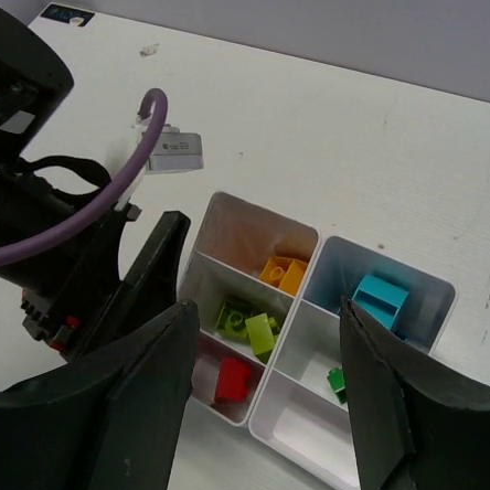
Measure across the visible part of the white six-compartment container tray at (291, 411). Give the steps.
Actual size ≈ 16.1 cm
Opposite edges: (253, 436), (339, 237)
Size in the image = √((339 − 253)² + (436 − 237)²) = 217 px
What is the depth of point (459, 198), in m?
0.45
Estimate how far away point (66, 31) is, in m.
0.70
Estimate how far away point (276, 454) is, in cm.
37.5
